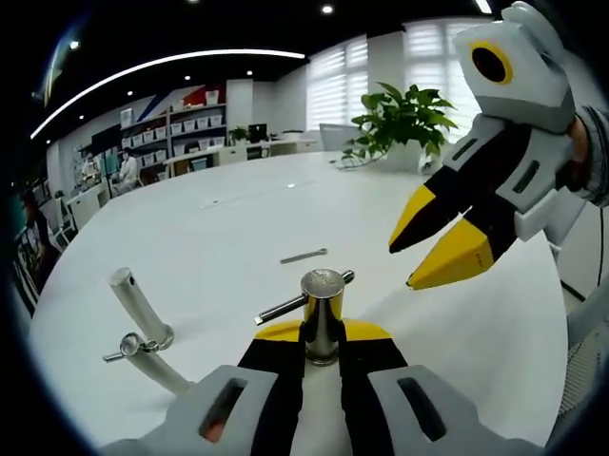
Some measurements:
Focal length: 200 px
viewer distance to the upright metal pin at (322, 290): 3.4 inches
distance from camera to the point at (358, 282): 7.0 inches
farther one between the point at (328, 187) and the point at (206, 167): the point at (206, 167)
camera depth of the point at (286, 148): 124.9 inches
